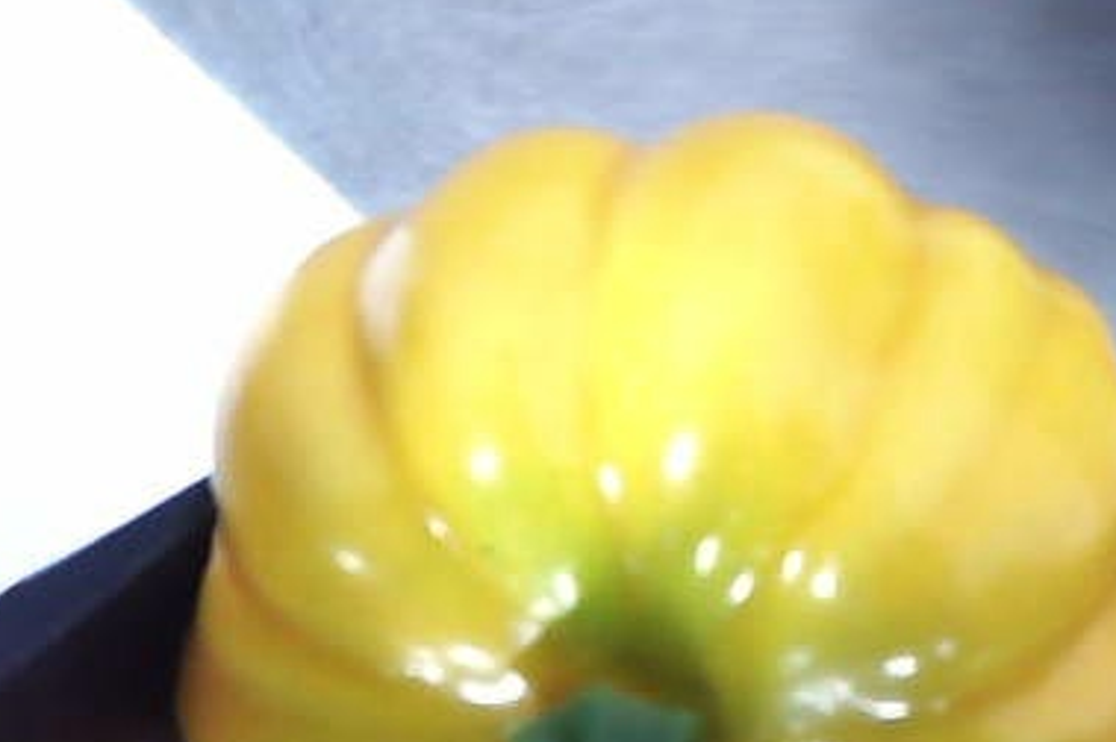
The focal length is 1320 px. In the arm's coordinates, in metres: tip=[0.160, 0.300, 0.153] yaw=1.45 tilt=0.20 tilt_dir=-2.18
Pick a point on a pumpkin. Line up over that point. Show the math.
Pumpkin: at (690, 507)
Spot straight below the gripper: (694, 512)
Error right in the image: about 0.005 m
Error up in the image: about 0.019 m
Image right, in the arm's axes = (cos(yaw), sin(yaw)) = (cos(1.45), sin(1.45)) = (0.121, 0.993)
Image up, in the arm's axes = (-sin(yaw), cos(yaw)) = (-0.993, 0.121)
Move = error right * image right + error up * image up = 0.005 * (0.121, 0.993) + 0.019 * (-0.993, 0.121) = (-0.018, 0.007) m
New position = tip + move = (0.160, 0.300) + (-0.018, 0.007) = (0.142, 0.307) m
Distance to move = sqrt((-0.018)^2 + 0.007^2) = 0.019 m
Lined up before moving (within 0.02 m)? 0.019 < 0.02, so yes
